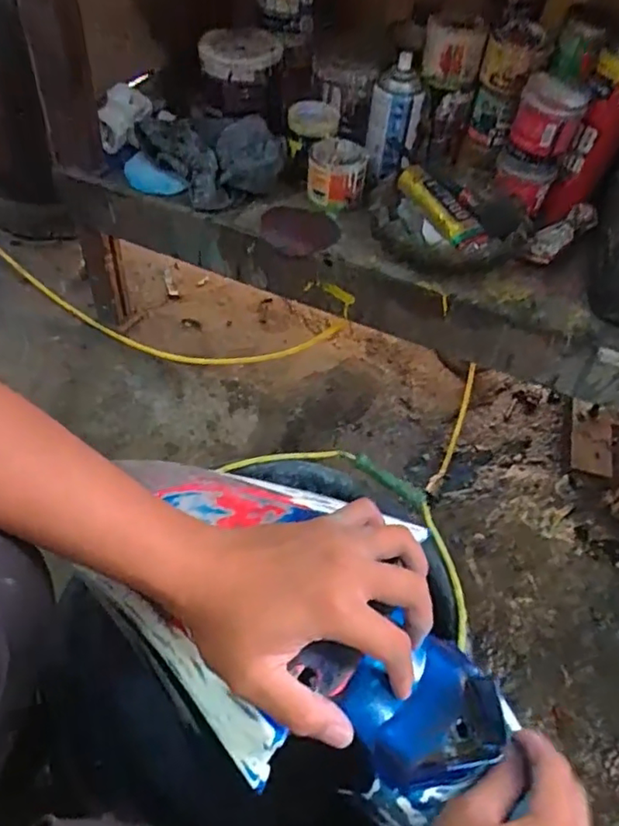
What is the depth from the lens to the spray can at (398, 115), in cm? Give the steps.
Opposite edges: (405, 50), (381, 179)
True span across the line of sight ≈ 16.6 cm
Span in the image = √((405 − 381)² + (179 − 50)²) = 131 px
Focal length ≈ 580 px
Distance from the camera = focal length × true span / span in the image = 580 × 16.6 / 131 = 73.5 cm
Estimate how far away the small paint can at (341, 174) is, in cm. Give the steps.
Opposite edges: (336, 137), (336, 211)
True span across the line of sight ≈ 9.5 cm
Span in the image = 211 − 137 = 74 px
Distance from the camera = focal length × true span / span in the image = 580 × 9.5 / 74 = 74.5 cm
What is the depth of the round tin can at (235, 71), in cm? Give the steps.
Opposite edges: (240, 27), (240, 115)
True span across the line of sight ≈ 11.3 cm
Span in the image = 115 − 27 = 88 px
Distance from the camera = focal length × true span / span in the image = 580 × 11.3 / 88 = 74.5 cm
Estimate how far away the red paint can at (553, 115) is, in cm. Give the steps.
Opposite edges: (562, 81), (529, 155)
True span across the line of sight ≈ 9.4 cm
Span in the image = √((562 − 529)² + (155 − 81)²) = 81 px
Distance from the camera = focal length × true span / span in the image = 580 × 9.4 / 81 = 67.3 cm
